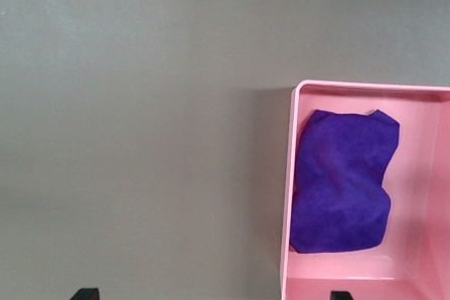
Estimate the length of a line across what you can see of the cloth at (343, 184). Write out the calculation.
True span ≈ 21.0 cm
Edge pixels: (339, 251), (349, 113)
Apparent span = √((349 − 339)² + (251 − 113)²) = 138 px
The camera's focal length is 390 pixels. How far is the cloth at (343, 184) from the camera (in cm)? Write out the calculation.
Depth = focal length × true span ÷ apparent span = 390 × 21.0 ÷ 138 = 59.3 cm
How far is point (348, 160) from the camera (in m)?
0.560
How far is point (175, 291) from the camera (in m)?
0.623
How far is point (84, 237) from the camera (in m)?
0.601
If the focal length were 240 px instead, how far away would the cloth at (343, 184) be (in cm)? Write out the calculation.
Depth = focal length × true span ÷ apparent span = 240 × 21.0 ÷ 138 = 36.5 cm
